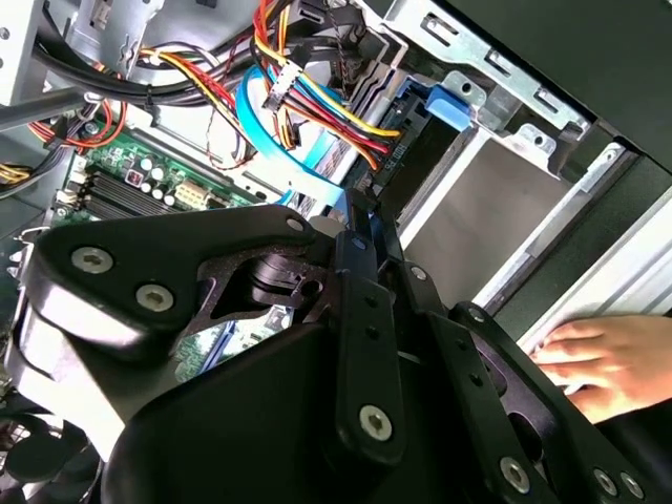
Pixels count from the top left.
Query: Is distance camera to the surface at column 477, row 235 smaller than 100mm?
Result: nope
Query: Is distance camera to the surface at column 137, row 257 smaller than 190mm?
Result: yep
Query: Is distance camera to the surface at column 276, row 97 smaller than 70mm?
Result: nope
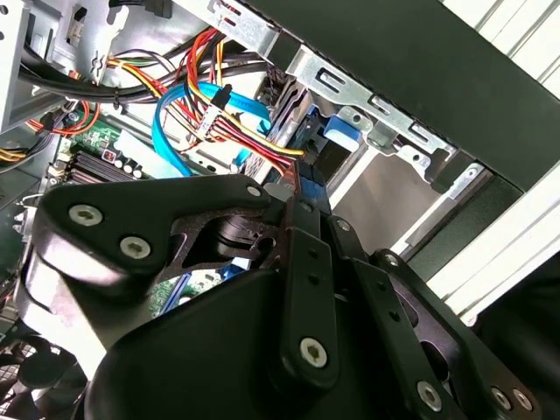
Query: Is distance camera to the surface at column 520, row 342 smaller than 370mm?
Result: nope
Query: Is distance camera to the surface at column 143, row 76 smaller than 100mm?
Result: nope
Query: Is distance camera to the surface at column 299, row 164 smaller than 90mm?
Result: nope
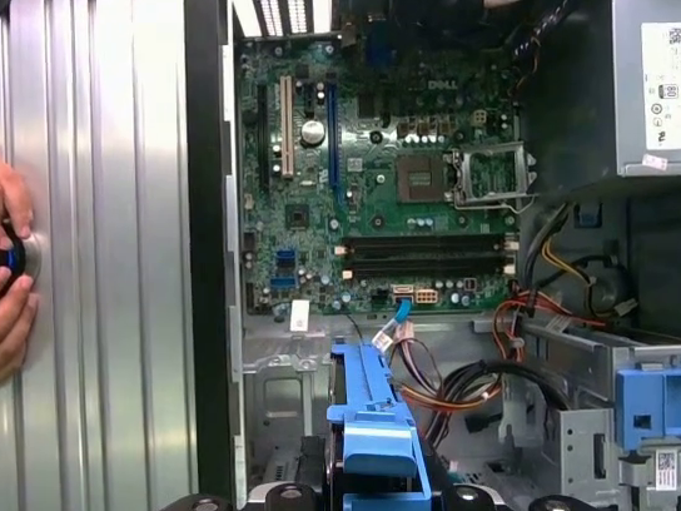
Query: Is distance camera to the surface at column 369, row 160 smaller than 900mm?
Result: yep
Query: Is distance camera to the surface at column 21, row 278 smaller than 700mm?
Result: yep
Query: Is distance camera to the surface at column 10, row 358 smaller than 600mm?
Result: yep
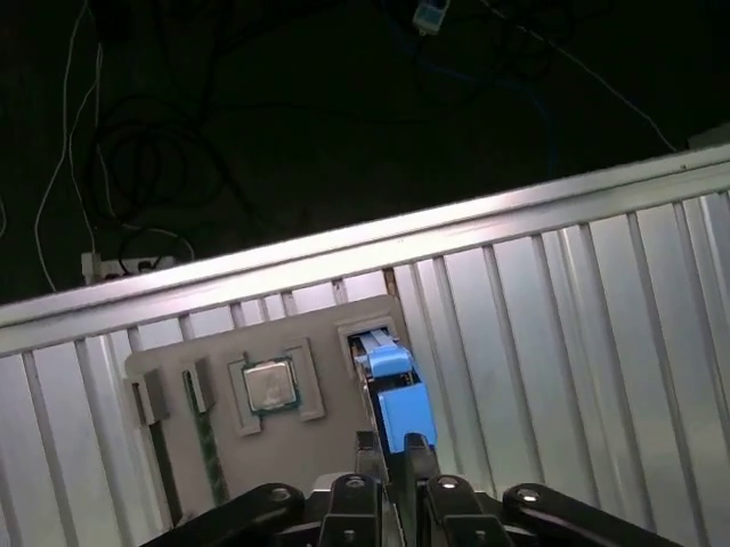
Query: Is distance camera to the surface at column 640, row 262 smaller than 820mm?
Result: yep
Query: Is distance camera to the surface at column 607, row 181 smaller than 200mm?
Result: nope
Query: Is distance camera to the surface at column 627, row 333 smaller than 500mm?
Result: yep
